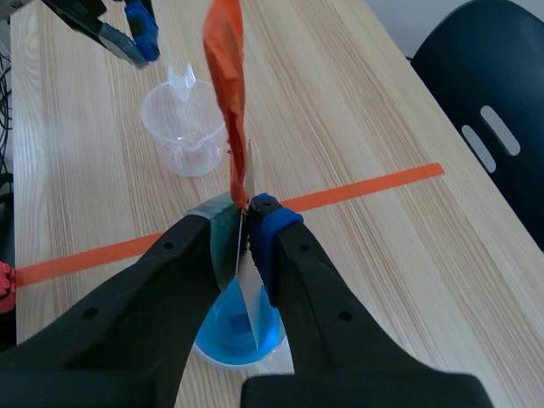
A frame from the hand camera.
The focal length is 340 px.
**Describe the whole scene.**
A black gripper with blue wrapping near its tips reaches over a light wood-grain table, with a thin orange object at its fingertips. A clear cup and a blue container sit on the table, which has a line of orange tape across it. A dark chair is on the right, and part of another black and blue device shows at the upper left.

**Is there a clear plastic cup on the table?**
Yes, there is.

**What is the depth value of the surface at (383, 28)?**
Its depth is about 0.611 meters.

